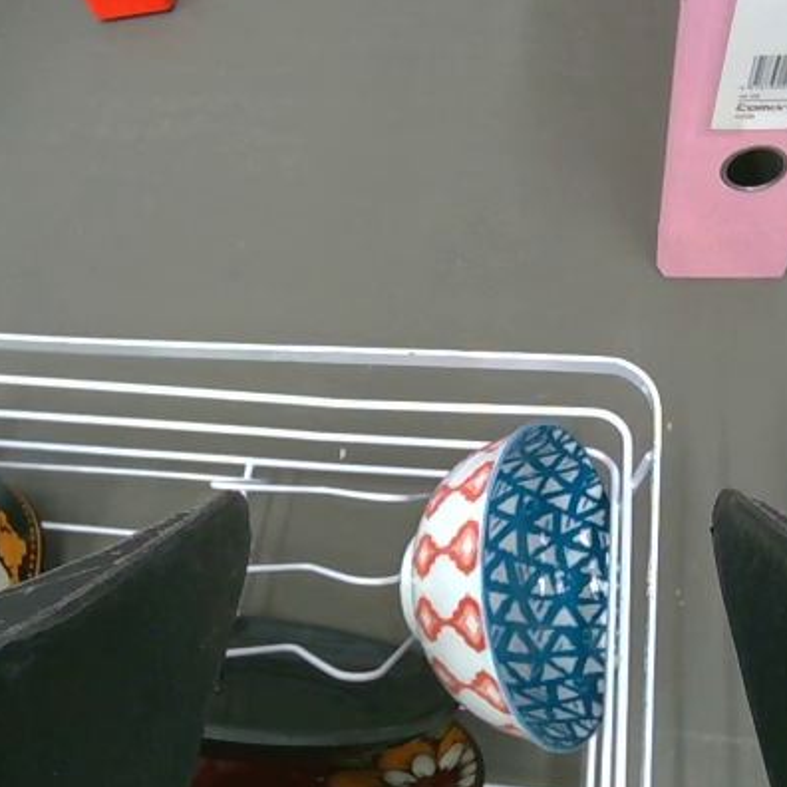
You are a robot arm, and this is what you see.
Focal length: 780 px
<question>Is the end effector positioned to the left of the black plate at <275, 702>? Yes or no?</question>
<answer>no</answer>
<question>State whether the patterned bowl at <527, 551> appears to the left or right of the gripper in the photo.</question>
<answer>right</answer>
